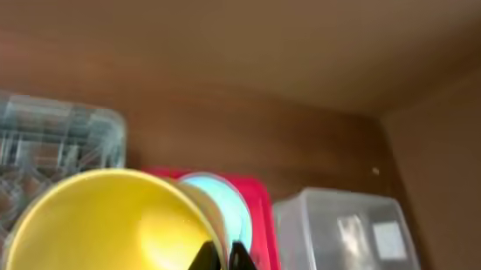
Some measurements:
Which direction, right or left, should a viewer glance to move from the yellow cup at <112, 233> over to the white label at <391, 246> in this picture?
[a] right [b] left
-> a
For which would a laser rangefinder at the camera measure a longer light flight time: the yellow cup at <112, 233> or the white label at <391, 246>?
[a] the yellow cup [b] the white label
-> b
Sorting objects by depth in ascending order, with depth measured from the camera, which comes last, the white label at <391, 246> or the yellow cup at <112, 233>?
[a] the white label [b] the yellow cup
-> a
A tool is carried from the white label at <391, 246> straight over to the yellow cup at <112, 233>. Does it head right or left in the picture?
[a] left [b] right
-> a
